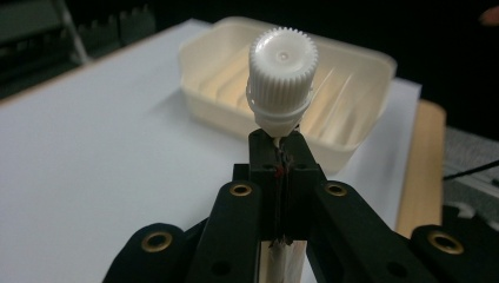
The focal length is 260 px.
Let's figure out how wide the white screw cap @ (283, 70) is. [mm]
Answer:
21 mm, roughly.
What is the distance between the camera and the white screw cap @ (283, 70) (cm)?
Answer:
Close to 7.9 cm.
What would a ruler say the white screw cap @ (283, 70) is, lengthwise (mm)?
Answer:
Around 39 mm long.
